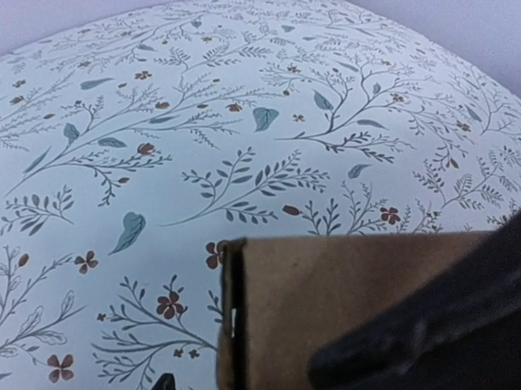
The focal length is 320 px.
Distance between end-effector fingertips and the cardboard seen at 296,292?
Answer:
60 millimetres
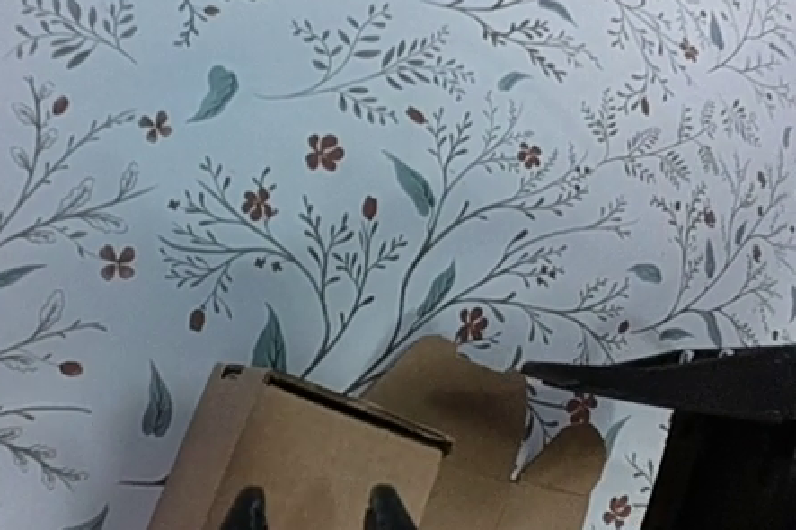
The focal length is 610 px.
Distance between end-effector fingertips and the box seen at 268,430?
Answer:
38 millimetres
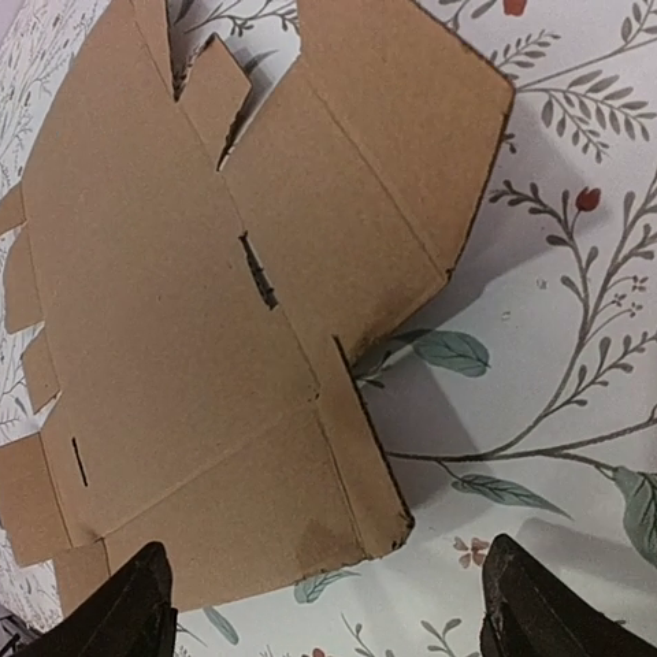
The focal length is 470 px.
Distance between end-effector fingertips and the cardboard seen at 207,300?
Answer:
103 millimetres
